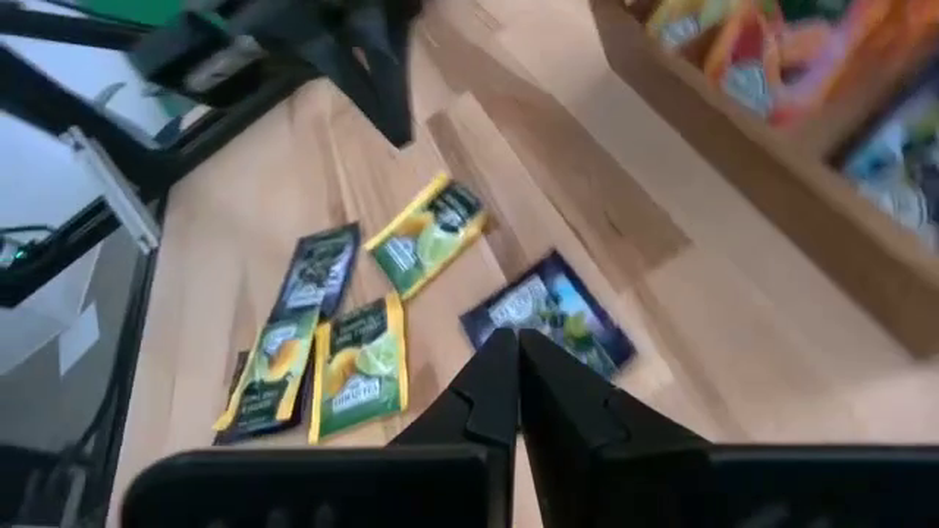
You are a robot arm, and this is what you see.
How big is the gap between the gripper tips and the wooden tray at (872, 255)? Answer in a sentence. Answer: The wooden tray at (872, 255) is located 13.1 cm from the end effector's fingertips.
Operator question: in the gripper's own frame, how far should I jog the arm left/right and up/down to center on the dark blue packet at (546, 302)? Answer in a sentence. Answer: In gripper coordinates, pointing the fingers straight at the dark blue packet at (546, 302) calls for a shift of 2.4 cm right and 4.7 cm down.
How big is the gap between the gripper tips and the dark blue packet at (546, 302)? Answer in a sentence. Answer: The dark blue packet at (546, 302) is located 13.3 cm from the end effector's fingertips.
